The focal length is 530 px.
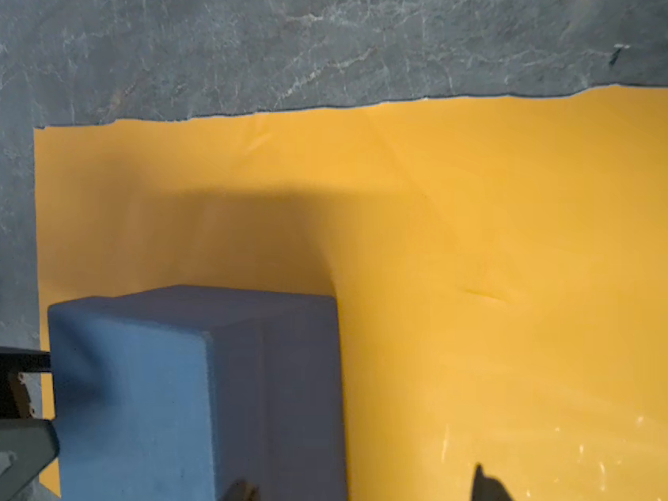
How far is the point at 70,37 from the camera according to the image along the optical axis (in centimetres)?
39.9

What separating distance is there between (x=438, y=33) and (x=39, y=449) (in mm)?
228

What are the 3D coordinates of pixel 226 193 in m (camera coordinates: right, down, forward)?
(-0.059, -0.031, 0.300)

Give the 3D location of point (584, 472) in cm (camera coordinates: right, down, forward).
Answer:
(8.9, 7.3, 19.1)

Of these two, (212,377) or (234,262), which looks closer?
(212,377)

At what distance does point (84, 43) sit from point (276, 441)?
310 mm

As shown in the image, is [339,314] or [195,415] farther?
[339,314]

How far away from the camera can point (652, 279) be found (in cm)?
16.9

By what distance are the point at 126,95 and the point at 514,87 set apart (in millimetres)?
267

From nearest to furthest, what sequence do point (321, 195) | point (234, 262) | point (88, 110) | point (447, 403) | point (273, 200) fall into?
point (447, 403), point (321, 195), point (273, 200), point (234, 262), point (88, 110)

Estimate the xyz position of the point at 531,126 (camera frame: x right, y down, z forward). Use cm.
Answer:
(7.3, -4.3, 18.8)

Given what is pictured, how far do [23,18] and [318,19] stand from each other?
1.089ft

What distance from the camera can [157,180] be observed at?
13.49 inches

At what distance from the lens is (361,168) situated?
9.42 inches

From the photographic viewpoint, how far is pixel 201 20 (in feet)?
0.986

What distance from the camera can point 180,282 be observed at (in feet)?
1.099

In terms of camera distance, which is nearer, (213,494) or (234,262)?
(213,494)

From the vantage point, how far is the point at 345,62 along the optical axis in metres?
0.239

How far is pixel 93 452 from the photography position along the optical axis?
0.861ft

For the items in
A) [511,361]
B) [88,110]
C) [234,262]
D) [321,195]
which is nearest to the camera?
[511,361]

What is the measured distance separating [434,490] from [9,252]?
1.445 feet

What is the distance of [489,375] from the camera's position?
210 millimetres

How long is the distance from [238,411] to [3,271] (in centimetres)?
40.8
